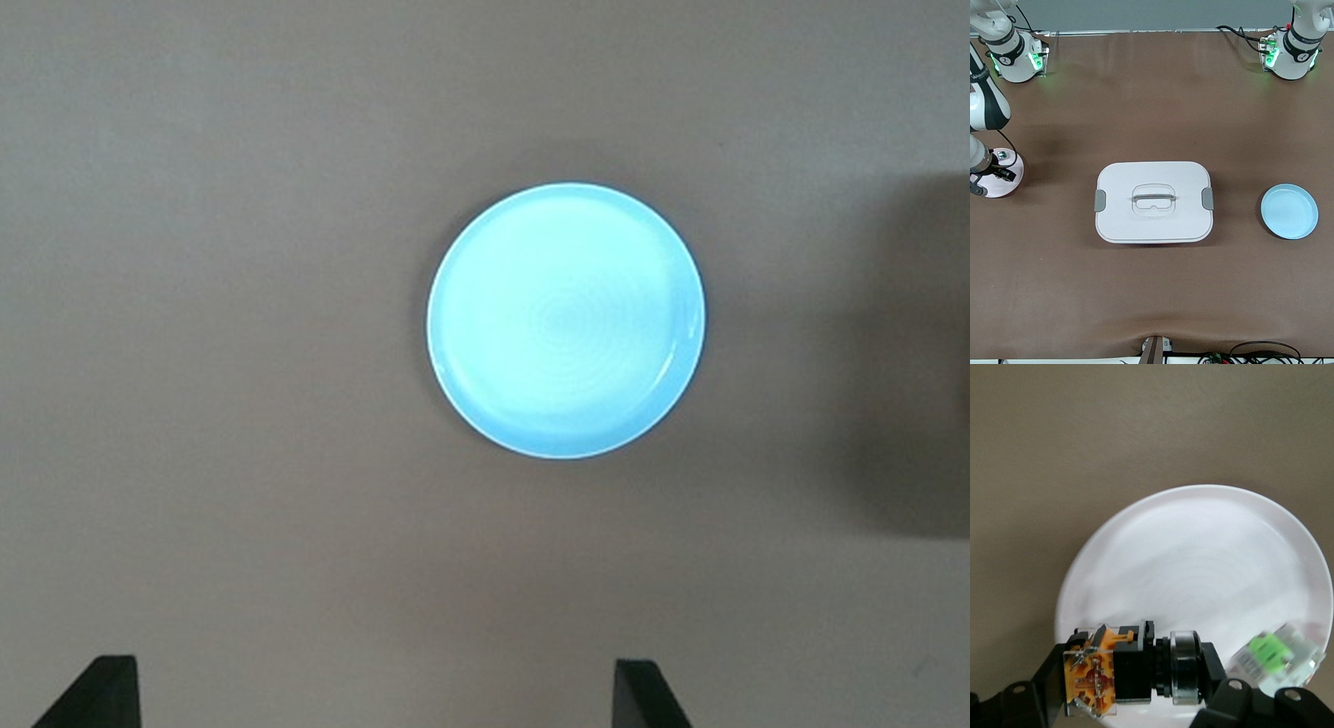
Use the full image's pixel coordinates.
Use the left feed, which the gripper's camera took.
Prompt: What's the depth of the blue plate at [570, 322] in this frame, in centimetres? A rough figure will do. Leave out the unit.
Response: 56

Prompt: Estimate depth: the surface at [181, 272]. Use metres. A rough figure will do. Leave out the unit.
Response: 0.55

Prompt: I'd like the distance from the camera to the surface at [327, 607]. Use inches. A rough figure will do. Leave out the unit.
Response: 23

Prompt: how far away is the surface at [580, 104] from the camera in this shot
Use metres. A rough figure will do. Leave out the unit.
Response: 0.54

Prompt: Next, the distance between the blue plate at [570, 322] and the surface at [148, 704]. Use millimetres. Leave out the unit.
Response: 440

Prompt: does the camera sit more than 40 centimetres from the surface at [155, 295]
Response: Yes

